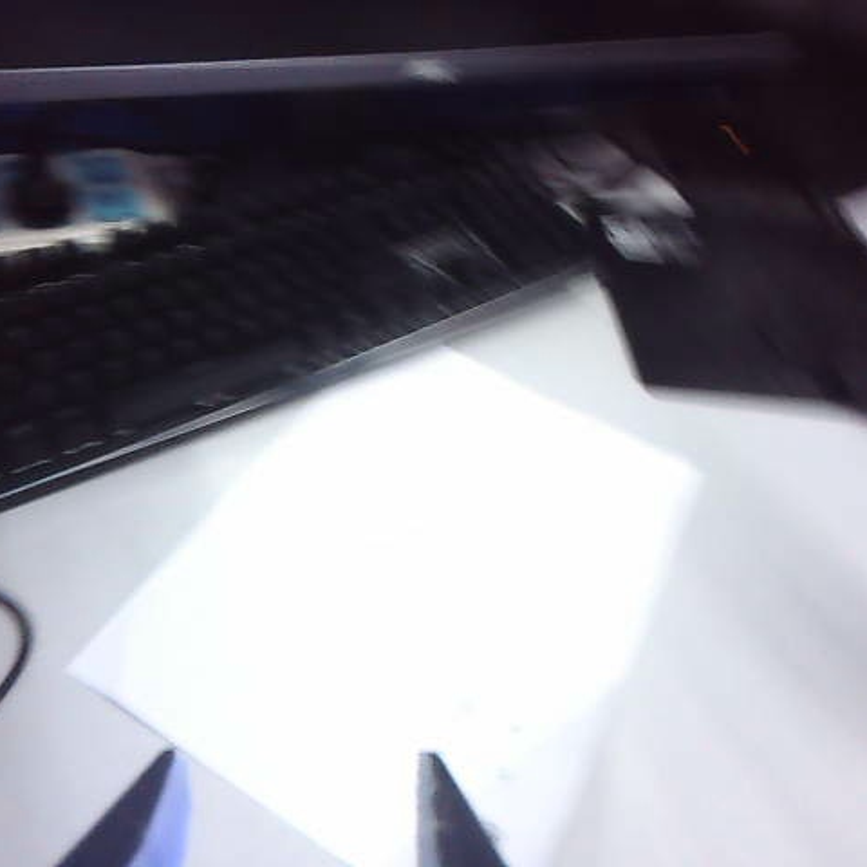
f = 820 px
The paper at pixel (401, 595) - right of the hand or not? -> Yep
What's the along-axis gap between the gripper tips and the paper at pixel (401, 595)? Report lengths in mm. A rough figure will do. -> 247 millimetres
